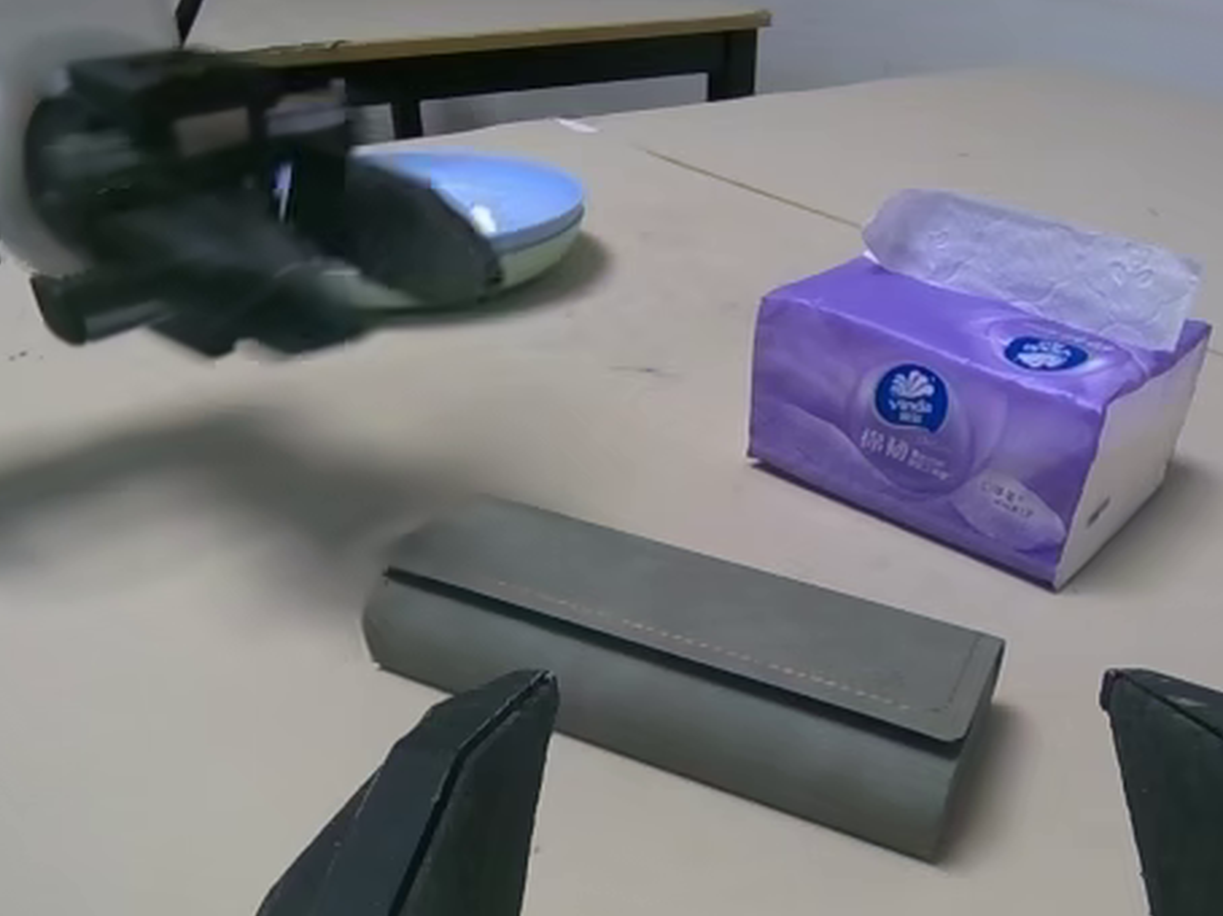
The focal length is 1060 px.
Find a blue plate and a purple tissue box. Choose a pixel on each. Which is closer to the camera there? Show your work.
Blue plate: at (521, 203), depth: about 59.6 cm
Purple tissue box: at (1006, 432), depth: about 32.1 cm
Compare the depths: 32.1 < 59.6
Answer: purple tissue box
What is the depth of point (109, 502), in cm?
33.9
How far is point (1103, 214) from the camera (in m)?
0.72
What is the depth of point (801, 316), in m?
0.34
